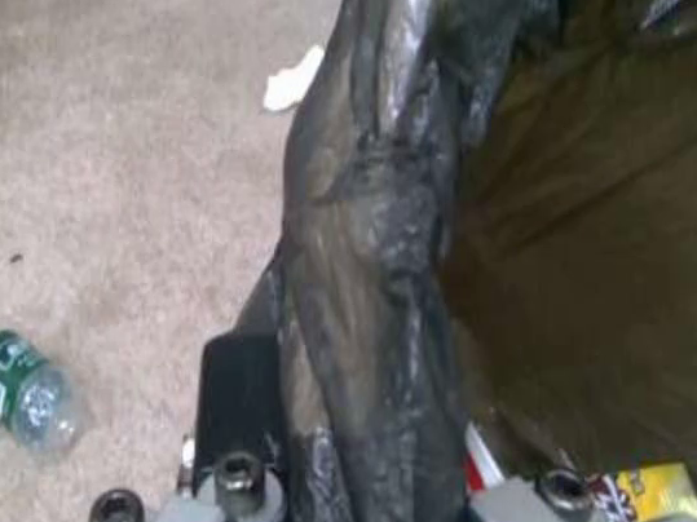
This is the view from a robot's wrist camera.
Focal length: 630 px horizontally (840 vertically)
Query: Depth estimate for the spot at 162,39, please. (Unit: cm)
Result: 96.7
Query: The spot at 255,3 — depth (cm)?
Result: 105.5
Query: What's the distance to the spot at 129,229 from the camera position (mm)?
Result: 732
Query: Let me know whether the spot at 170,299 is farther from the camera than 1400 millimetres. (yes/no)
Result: no
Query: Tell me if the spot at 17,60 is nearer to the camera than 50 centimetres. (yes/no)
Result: no
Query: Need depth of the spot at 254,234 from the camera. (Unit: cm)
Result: 75.5
